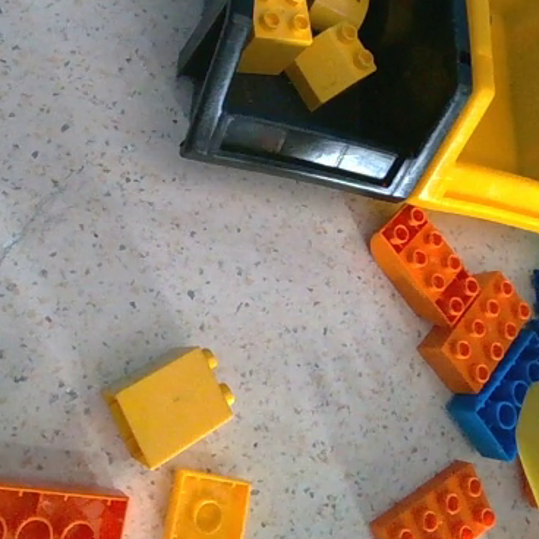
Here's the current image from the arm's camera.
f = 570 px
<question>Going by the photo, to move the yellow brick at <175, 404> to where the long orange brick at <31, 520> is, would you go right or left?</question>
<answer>Left</answer>
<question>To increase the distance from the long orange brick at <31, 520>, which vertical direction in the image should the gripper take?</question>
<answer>Up</answer>
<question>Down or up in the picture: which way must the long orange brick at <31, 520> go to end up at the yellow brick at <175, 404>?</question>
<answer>Up</answer>
